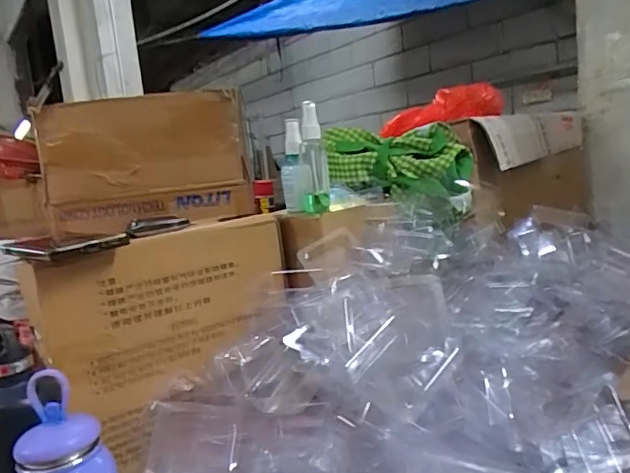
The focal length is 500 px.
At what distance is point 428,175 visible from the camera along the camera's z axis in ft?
2.238

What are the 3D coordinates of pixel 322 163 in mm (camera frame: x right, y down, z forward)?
(10, -94, 644)

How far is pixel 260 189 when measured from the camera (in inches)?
75.30

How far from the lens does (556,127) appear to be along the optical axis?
2.839ft

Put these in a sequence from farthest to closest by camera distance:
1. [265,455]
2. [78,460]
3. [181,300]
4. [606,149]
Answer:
[606,149], [181,300], [265,455], [78,460]

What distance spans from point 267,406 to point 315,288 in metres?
0.129

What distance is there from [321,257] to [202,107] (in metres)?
0.354

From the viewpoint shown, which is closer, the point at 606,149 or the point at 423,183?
the point at 423,183

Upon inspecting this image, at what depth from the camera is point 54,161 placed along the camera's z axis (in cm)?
81.9

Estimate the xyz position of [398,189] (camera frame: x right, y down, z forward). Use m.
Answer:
(0.117, -0.066, 0.707)

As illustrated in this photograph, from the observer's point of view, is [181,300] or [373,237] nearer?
[181,300]

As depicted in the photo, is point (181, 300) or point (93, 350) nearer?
point (93, 350)

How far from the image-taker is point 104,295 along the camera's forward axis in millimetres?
532

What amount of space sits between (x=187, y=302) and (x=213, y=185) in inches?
11.66

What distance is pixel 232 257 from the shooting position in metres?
0.604

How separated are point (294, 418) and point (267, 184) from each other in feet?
4.850

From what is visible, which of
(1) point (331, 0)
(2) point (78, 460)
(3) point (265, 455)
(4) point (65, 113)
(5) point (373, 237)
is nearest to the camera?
(2) point (78, 460)

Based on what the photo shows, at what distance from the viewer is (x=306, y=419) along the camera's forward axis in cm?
49.9

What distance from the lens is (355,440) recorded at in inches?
18.16

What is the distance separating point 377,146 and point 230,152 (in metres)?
0.248

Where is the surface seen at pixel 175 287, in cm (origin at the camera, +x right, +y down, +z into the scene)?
(-15.9, 5.8, 57.8)

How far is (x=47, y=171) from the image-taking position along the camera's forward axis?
840 millimetres

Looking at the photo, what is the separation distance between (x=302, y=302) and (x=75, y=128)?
0.501 m
